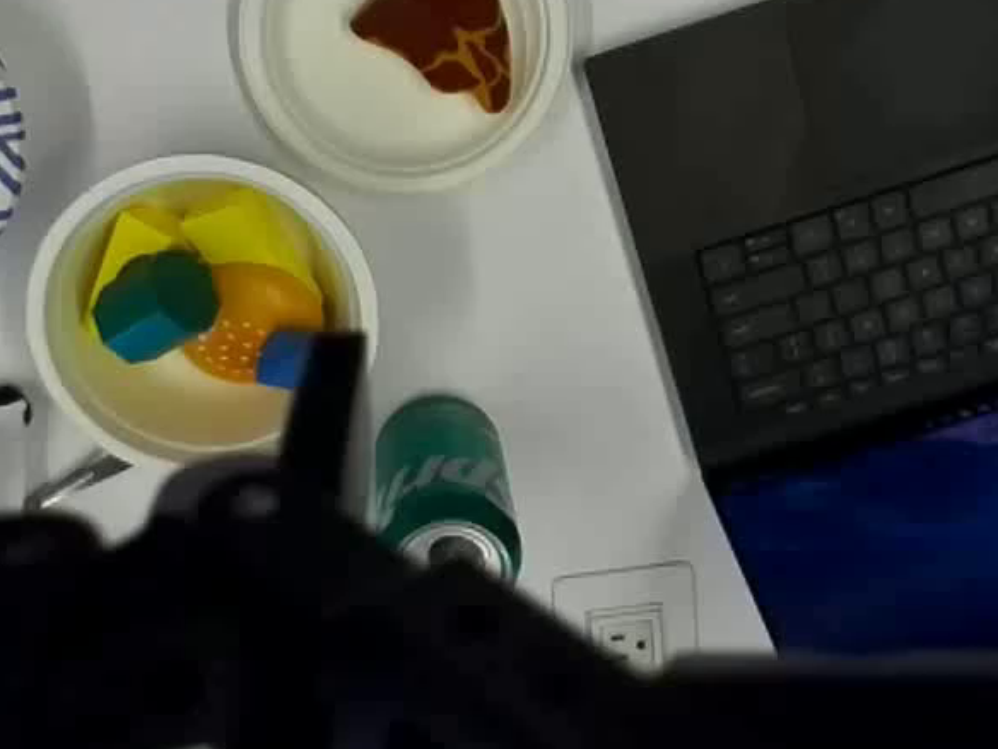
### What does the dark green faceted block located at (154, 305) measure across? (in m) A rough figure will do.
0.06 metres.

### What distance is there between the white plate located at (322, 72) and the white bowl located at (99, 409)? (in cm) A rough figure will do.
19 centimetres.

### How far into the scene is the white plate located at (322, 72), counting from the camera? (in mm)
593 millimetres.

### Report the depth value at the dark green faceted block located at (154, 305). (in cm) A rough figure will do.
55 centimetres.

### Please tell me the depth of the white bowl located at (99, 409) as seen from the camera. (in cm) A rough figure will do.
58 centimetres.

